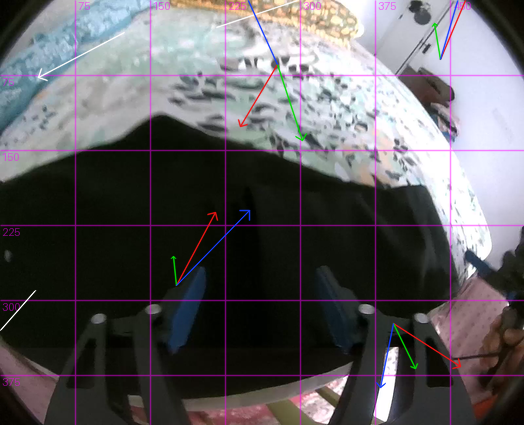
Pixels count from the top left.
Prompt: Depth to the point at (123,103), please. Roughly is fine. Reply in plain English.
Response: Roughly 22 cm.

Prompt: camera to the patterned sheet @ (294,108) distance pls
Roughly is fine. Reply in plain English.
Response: Its depth is about 30 cm.

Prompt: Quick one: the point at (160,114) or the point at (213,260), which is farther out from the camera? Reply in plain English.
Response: I'd go with the point at (160,114).

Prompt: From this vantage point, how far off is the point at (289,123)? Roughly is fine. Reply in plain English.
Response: The depth is 28 cm.

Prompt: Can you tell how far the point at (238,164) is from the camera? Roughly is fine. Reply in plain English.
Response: The point at (238,164) sits about 19 cm away.

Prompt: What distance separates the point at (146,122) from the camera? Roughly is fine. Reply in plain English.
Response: Estimated at 17 cm.

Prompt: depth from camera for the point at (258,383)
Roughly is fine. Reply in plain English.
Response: Estimated at 11 cm.

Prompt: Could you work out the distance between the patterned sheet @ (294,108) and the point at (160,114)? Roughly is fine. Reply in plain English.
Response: About 22 cm.

